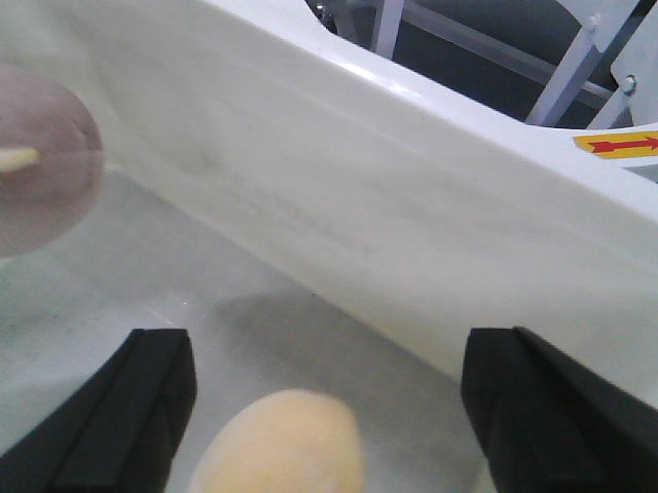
What depth does the camera see pixel (158, 292) at? Tell me briefly.
=> The distance between the lens and pixel (158, 292) is 34.4 cm.
Can you tell how far pixel (101, 272) is from the camera? Tell me briefly.
=> Pixel (101, 272) lies at roughly 34.8 cm from the camera.
In three-dimensional space, how far apart are pixel (482, 115) and pixel (101, 272)? Tell me briefly.
=> The direct distance between pixel (482, 115) and pixel (101, 272) works out to 27.9 cm.
